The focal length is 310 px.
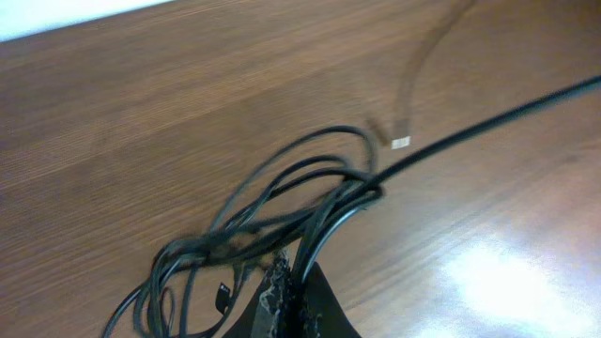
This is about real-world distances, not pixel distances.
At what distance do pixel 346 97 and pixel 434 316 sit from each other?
0.935 ft

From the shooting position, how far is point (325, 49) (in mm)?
402

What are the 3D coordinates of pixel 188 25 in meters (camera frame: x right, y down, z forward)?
(-0.136, -0.174, 0.366)

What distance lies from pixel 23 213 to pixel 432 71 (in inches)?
19.97

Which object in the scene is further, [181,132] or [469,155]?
[469,155]

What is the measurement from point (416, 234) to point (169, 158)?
0.299 meters

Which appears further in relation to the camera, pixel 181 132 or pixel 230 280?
pixel 181 132

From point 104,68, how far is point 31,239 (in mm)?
188

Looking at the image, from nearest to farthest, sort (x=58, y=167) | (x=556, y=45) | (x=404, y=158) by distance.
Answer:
(x=58, y=167)
(x=404, y=158)
(x=556, y=45)

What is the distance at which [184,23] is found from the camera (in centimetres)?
36.5

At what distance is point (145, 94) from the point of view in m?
0.335

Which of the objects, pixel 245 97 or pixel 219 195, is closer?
pixel 219 195

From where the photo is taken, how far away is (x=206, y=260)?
0.311 meters

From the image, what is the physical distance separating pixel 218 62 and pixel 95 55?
0.431ft

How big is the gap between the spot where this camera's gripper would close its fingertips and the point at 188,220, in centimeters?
25.0

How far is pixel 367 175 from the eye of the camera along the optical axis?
0.373 metres

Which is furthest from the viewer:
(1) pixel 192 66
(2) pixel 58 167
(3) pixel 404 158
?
(3) pixel 404 158

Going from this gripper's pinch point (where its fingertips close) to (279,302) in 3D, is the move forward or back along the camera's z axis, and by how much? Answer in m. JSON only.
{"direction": "back", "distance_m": 0.028}

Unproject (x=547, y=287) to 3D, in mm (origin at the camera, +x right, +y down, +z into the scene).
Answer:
(325, 156, 397)

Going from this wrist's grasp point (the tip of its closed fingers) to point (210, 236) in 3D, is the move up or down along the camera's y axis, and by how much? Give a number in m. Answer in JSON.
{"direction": "down", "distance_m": 0.035}

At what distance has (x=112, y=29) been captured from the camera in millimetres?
344

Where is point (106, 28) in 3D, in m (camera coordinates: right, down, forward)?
(-0.221, -0.160, 0.342)

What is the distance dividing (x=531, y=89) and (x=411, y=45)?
0.212 m

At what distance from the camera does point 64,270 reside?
28.1 cm

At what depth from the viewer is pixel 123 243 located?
29.7 cm

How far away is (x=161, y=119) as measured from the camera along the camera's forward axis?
1.092 feet

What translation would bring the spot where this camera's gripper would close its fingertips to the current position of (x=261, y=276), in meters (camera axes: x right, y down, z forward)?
(-0.041, 0.078, 0.223)
